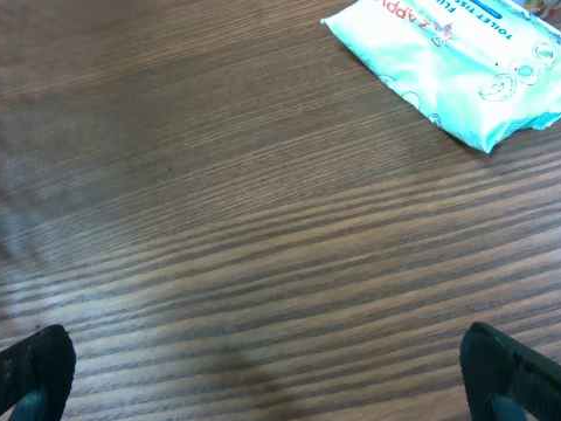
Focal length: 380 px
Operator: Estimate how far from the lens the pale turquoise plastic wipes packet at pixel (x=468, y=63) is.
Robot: ~18.1 cm
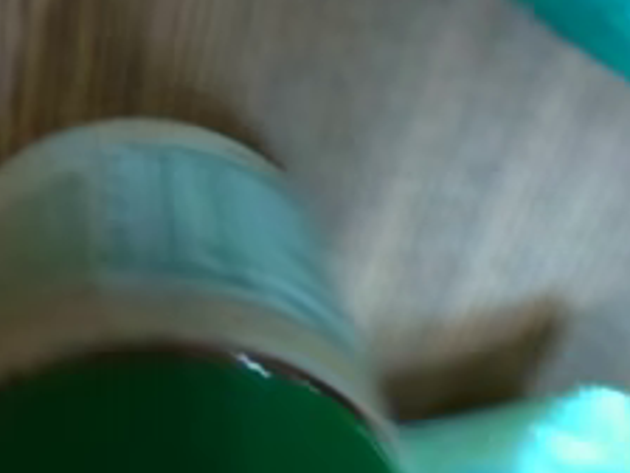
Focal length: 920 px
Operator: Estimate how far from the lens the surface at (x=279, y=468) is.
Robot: ~8.3 cm
